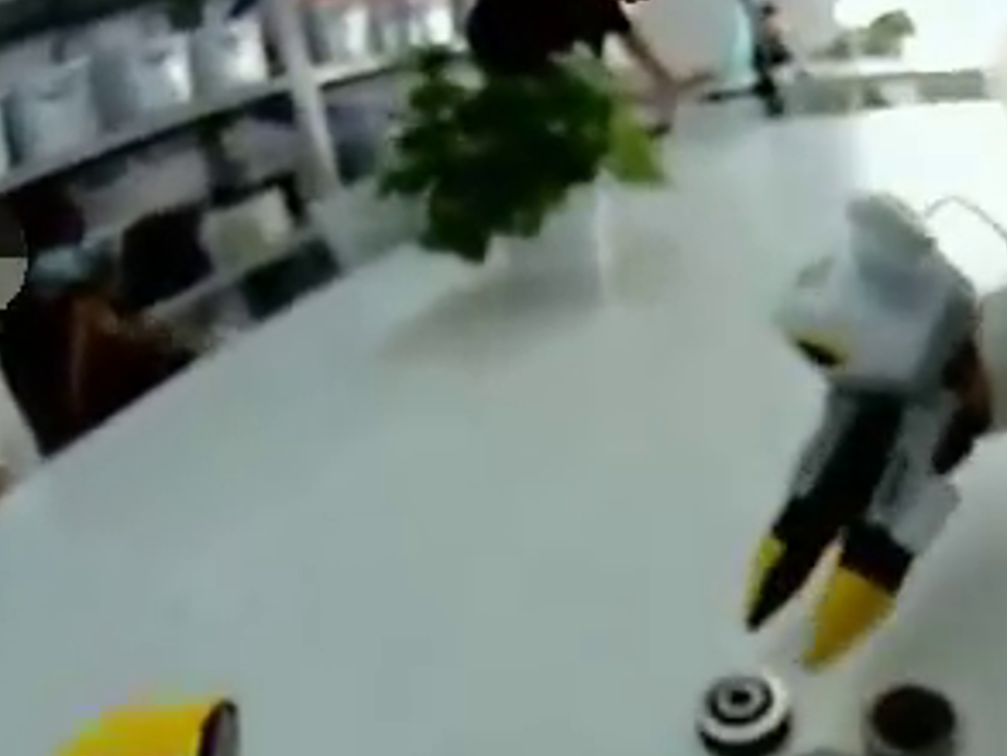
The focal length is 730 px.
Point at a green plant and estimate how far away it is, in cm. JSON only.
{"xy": [493, 149], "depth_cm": 81.5}
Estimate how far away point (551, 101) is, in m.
0.830
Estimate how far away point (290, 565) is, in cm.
49.5
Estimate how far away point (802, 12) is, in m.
4.668
